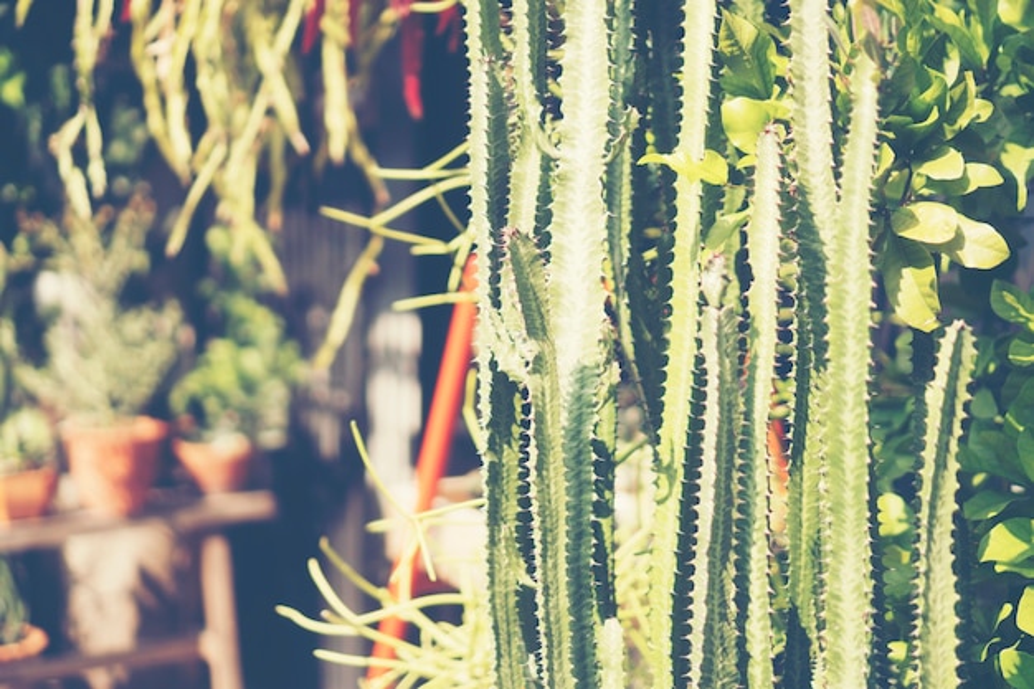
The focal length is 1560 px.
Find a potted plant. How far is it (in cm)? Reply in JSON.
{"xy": [104, 354], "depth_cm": 248.5}
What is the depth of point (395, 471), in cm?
232.6
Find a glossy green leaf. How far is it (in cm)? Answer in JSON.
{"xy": [912, 283], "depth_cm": 131.8}
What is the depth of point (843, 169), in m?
1.302
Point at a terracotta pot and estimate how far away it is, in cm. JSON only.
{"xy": [114, 463], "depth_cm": 240.9}
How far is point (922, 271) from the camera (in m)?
1.315
